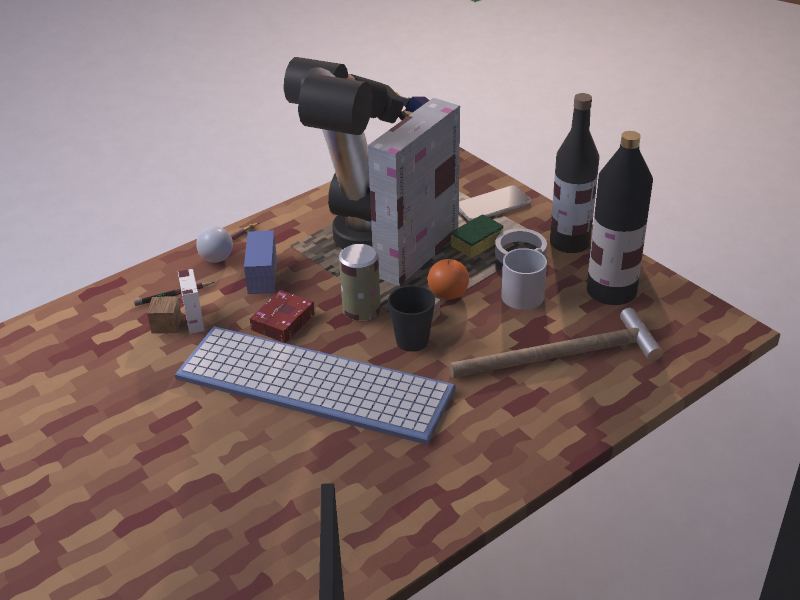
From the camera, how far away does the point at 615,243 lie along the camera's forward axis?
71.24 inches

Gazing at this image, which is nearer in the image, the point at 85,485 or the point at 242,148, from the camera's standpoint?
the point at 85,485

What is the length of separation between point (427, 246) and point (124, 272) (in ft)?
1.832

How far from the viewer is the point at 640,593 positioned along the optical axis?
7.319 feet

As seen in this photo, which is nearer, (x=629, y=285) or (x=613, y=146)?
(x=629, y=285)

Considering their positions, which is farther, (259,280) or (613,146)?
(613,146)

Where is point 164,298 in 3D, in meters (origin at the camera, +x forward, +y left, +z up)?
(1.858, 0.403, 0.003)

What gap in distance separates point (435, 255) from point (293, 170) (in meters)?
1.643

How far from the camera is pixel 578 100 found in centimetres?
184.7

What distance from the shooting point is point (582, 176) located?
6.265ft

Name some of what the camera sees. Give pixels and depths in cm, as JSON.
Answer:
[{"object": "bottle", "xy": [575, 183], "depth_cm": 191.9}, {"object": "cup", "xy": [411, 316], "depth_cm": 174.3}]

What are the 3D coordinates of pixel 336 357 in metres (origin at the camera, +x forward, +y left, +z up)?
(1.775, 0.104, -0.094)

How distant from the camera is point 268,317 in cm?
183.8

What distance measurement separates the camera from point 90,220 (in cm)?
336.0

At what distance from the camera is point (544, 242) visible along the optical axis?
199.7 cm

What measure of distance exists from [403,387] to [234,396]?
0.885 feet

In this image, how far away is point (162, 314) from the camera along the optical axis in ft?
6.001

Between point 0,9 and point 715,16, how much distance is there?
118.53 inches
